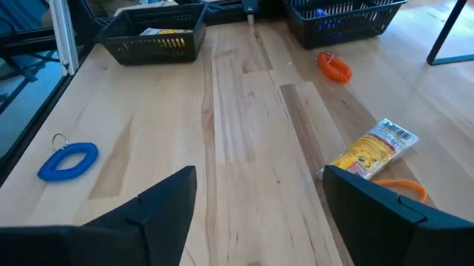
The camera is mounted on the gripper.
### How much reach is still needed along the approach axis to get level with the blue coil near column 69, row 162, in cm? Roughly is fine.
14 centimeters

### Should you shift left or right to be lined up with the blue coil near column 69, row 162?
left

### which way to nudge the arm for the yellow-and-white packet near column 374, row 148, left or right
right

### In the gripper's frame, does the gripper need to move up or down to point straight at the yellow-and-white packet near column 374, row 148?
down

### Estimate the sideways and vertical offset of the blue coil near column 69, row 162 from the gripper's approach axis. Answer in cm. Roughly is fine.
20 centimeters to the left / 7 centimeters down

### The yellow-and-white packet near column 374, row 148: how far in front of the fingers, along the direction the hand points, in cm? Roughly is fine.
10 centimeters

